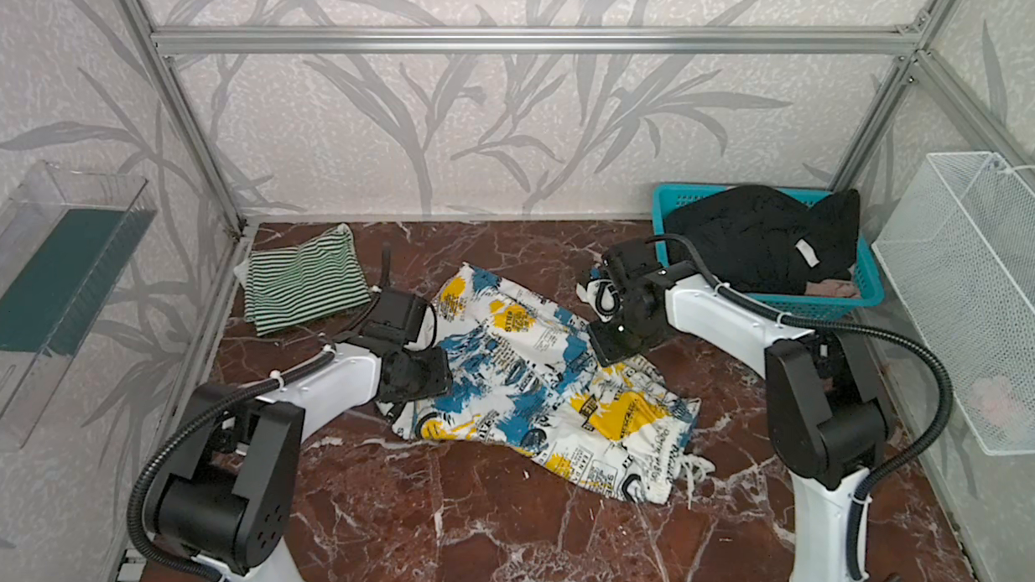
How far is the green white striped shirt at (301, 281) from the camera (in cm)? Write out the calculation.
Physical size: about 20.3 cm
Opposite edges: (245, 299), (357, 263)
Apparent size = sqrt((357 - 245)^2 + (299 - 263)^2) = 118 px
Focal length: about 620 px
Depth = focal length * physical size / apparent size = 620 * 20.3 / 118 = 106.7 cm
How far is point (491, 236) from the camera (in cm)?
122.6
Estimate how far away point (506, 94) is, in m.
1.070
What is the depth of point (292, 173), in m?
1.199
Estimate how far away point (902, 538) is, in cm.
85.6
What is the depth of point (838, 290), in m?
1.031
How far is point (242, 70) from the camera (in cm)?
102.6
